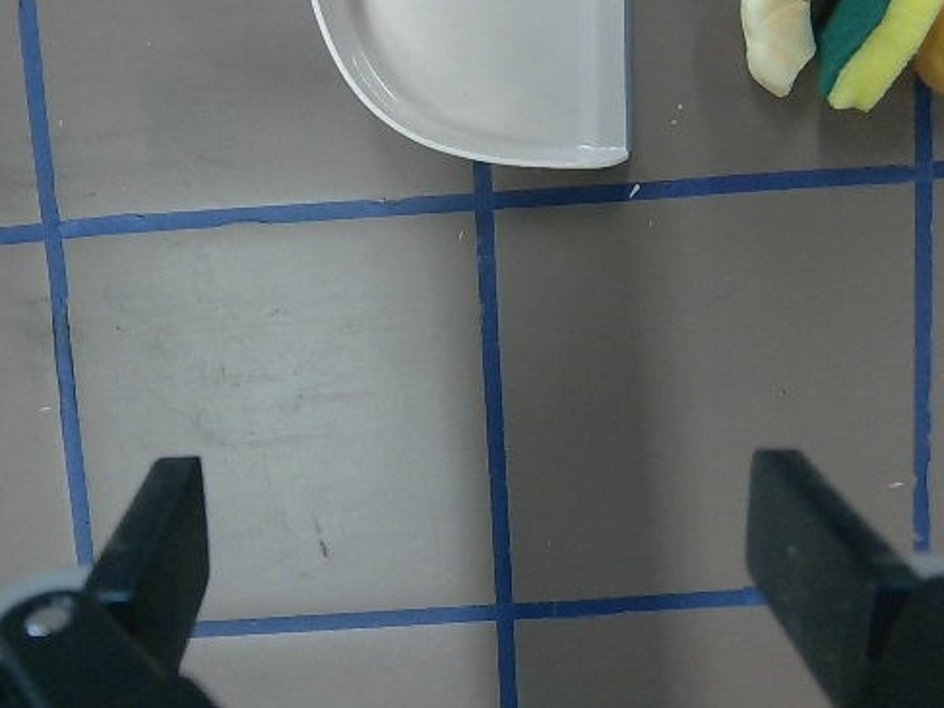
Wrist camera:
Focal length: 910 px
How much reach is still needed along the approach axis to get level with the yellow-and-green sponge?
292 millimetres.
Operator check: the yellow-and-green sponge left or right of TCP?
Right.
